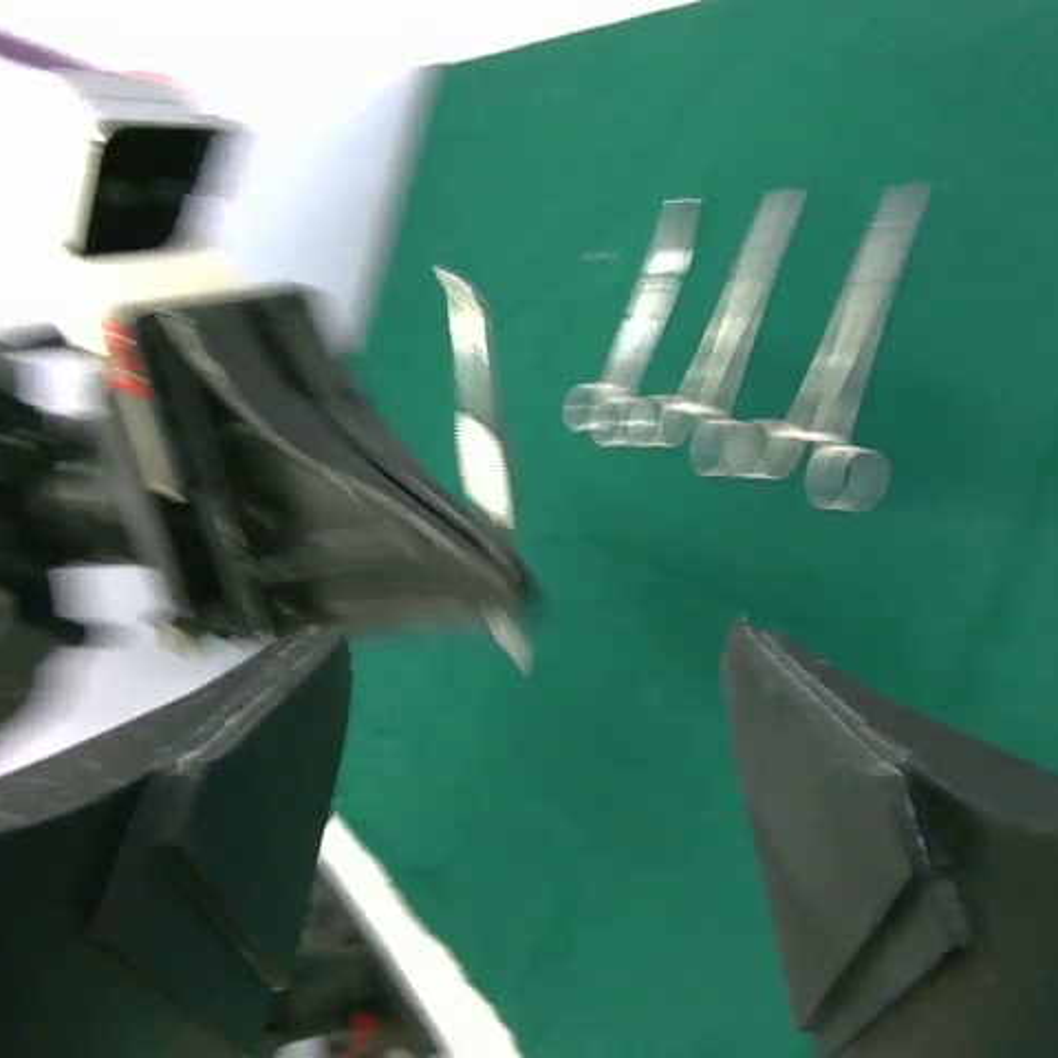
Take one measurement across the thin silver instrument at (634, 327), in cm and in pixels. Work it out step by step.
Actual size ≈ 13.9 cm
Opposite edges: (582, 431), (698, 200)
Apparent size = √((698 - 582)² + (431 - 200)²) = 258 px
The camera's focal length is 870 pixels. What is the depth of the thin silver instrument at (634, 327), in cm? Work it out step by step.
Depth = focal length × actual size / apparent size = 870 × 13.9 / 258 = 46.9 cm
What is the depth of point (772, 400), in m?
0.404
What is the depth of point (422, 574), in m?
0.234
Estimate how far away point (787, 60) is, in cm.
42.2
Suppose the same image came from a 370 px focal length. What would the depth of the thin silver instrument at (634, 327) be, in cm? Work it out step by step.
Depth = focal length × actual size / apparent size = 370 × 13.9 / 258 = 19.9 cm
